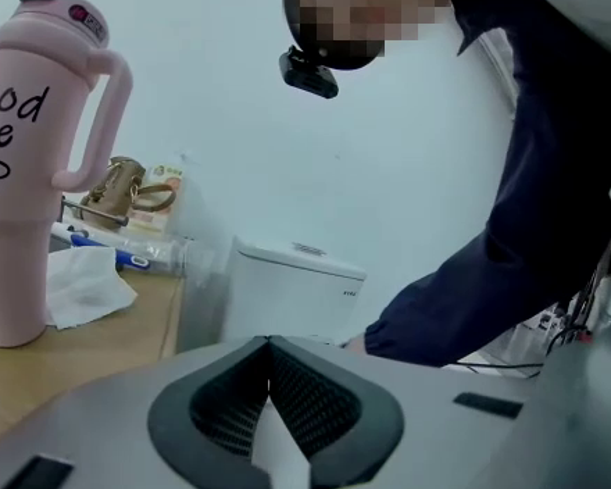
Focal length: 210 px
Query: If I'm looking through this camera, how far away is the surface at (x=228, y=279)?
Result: 43.2 cm
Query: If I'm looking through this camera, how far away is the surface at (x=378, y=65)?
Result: 65.7 cm
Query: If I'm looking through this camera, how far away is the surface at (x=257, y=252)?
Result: 41.1 cm
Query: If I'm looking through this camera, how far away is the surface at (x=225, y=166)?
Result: 50.8 cm
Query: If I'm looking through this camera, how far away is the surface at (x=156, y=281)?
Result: 25.4 cm
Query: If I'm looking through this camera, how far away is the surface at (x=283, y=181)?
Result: 58.7 cm
